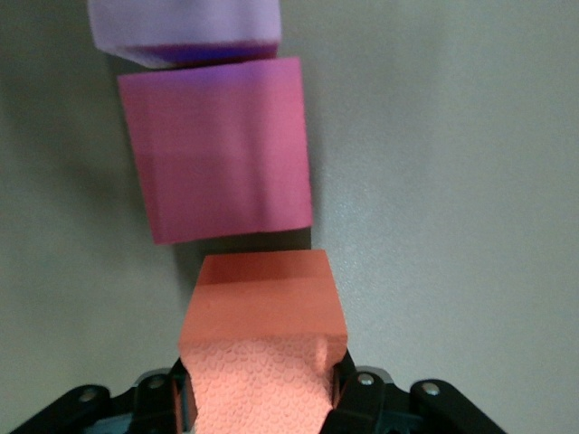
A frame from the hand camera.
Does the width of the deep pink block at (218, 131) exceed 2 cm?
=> yes
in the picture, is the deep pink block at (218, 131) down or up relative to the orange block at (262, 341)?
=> up
